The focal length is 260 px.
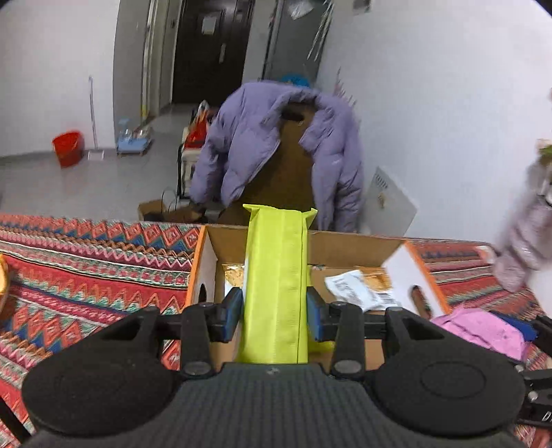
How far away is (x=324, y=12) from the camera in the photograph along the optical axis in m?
1.886

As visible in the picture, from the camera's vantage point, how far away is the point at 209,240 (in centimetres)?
35.0

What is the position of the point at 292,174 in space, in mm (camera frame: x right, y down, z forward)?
(75, -220, 1023)

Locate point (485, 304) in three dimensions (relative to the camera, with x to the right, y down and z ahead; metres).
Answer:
(0.442, 0.158, 0.387)

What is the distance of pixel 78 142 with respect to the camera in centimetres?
189.1

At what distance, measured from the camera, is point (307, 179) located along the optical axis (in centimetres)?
102.5

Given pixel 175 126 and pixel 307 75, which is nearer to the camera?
pixel 307 75

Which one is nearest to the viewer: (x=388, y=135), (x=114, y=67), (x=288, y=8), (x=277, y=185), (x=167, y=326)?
(x=167, y=326)

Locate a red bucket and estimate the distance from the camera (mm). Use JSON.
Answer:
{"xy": [68, 148], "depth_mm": 1790}

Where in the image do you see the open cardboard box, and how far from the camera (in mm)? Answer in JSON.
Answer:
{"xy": [345, 243], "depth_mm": 385}

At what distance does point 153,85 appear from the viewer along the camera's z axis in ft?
9.503

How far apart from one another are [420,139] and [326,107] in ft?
1.586

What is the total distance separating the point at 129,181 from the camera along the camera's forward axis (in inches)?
73.48

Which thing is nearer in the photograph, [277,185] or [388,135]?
[277,185]

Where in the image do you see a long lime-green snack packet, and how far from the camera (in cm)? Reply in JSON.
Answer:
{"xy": [276, 276], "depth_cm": 14.0}

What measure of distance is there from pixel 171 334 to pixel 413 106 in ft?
4.341

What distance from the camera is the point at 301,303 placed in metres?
0.131

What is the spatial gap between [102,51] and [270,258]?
2.582m

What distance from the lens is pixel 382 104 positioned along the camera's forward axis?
127.2 centimetres

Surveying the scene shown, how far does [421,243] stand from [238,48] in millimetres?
4249
